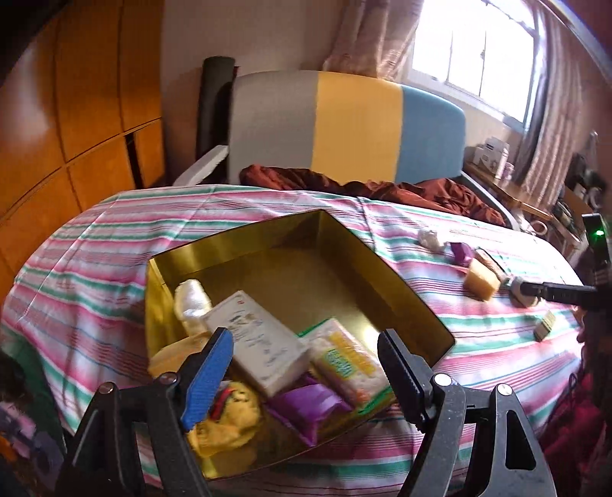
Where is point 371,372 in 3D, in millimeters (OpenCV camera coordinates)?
(63, 98, 198)

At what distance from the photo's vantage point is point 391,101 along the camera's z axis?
78.6 centimetres

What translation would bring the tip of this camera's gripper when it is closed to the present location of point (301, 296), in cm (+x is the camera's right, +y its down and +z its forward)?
(-0.3, 0.3, 17.0)

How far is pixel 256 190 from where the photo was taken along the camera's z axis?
1.645 feet

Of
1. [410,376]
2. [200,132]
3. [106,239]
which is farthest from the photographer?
[200,132]

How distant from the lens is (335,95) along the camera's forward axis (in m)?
0.790

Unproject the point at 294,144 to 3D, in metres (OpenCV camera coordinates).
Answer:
(-0.041, -0.522, 0.904)

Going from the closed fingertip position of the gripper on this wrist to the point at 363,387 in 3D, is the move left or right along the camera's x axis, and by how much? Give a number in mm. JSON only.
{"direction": "right", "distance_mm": 53}

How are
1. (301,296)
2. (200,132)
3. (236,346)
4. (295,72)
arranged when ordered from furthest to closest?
(200,132) > (295,72) > (301,296) > (236,346)

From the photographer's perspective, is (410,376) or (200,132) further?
(200,132)

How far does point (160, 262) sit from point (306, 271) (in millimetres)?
207

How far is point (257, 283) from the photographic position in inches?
12.36

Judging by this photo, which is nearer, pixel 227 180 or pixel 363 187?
pixel 363 187

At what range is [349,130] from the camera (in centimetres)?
86.1

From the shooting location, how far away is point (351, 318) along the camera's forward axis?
0.916 ft

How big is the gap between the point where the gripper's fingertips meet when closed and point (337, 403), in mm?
92

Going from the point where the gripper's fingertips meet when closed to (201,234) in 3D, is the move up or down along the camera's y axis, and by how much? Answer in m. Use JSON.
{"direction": "up", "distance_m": 0.093}

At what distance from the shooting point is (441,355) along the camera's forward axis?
21.2 cm

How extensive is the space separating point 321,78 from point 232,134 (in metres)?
0.465

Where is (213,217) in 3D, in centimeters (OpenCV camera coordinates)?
(-18.0, -9.8, 43.5)

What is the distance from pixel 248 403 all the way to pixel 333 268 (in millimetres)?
230

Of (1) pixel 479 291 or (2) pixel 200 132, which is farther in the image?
(2) pixel 200 132

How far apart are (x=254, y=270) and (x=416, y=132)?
0.980 m

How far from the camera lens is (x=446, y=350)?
7.94 inches

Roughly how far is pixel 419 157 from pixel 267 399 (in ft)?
3.608

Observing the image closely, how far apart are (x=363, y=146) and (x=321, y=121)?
21.0 cm

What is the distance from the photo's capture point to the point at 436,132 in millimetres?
833
